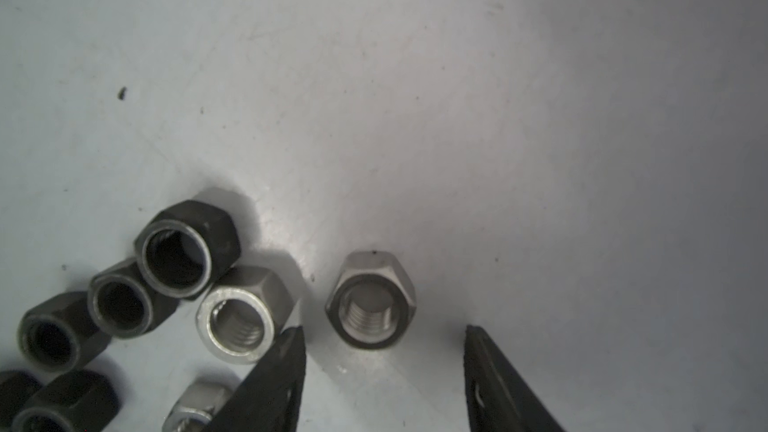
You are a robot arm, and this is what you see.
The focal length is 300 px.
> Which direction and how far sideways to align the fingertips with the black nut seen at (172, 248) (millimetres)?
Left by 66 millimetres.
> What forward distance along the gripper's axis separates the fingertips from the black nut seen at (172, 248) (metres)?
0.009 metres.
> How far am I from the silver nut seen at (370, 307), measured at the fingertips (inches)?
0.5 inches.
